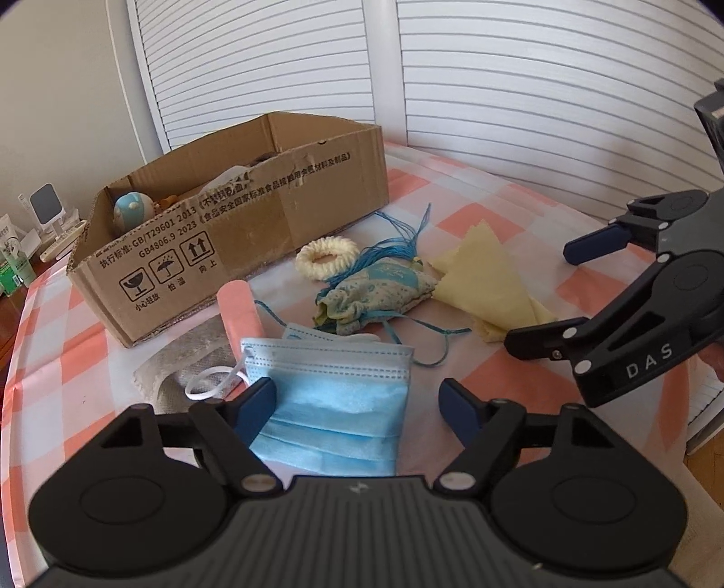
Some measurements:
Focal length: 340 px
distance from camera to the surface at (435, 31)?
32.6 centimeters.

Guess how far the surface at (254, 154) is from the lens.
42.0 centimeters.

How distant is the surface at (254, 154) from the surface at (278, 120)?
6.1 centimeters.

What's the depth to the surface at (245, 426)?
10.9 centimeters.

